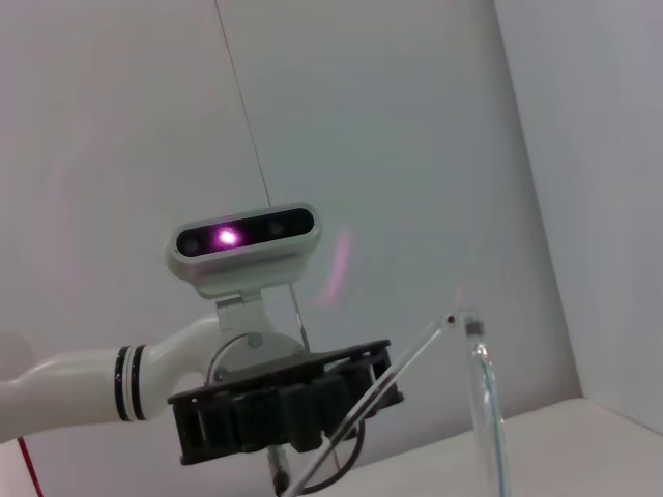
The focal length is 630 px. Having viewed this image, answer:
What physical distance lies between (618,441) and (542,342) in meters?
0.185

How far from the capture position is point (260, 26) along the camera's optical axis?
80.4 centimetres

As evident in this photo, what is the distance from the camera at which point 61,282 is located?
2.678 feet

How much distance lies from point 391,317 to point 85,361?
0.475 meters

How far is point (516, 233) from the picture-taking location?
0.882m

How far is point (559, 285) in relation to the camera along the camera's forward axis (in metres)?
0.884

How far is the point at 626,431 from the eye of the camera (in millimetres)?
781

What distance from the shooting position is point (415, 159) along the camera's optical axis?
33.62 inches

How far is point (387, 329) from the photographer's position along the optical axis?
0.881 meters

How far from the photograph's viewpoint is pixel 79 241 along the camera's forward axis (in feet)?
2.674

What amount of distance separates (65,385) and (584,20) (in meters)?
0.618

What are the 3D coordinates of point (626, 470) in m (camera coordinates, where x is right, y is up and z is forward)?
(0.314, -0.241, 0.692)

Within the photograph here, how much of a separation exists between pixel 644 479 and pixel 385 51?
0.589 metres

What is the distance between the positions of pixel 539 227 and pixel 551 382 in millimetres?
231

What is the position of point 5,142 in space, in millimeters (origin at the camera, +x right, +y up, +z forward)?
(-417, 135, 794)

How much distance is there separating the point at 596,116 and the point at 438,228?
25.6 cm

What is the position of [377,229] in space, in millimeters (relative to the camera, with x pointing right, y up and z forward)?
(54, 28, 861)

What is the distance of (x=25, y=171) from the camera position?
0.800m
